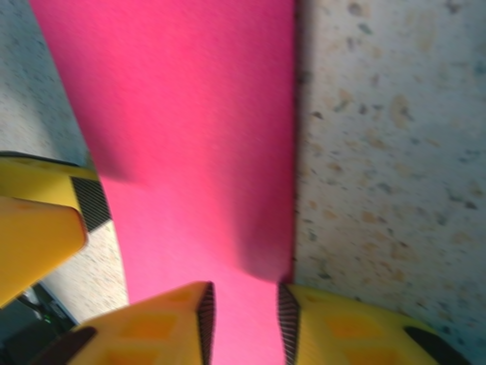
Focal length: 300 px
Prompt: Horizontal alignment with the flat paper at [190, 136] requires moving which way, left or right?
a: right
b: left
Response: b

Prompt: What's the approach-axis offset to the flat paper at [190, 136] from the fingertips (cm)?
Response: 1.8 cm.

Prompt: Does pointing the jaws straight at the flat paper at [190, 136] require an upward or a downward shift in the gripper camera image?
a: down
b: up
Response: b

